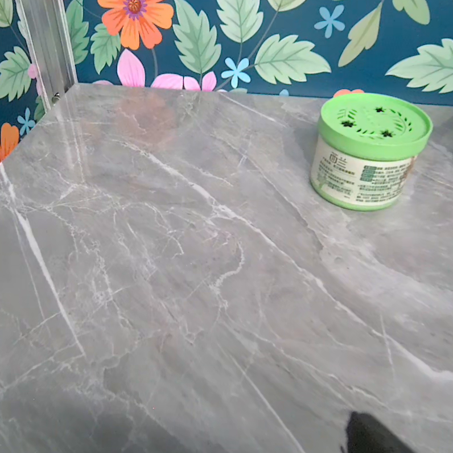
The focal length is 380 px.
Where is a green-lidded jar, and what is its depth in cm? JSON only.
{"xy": [375, 130], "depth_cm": 25.0}
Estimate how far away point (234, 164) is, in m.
0.319
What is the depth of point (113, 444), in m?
0.172
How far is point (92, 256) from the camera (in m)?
0.256
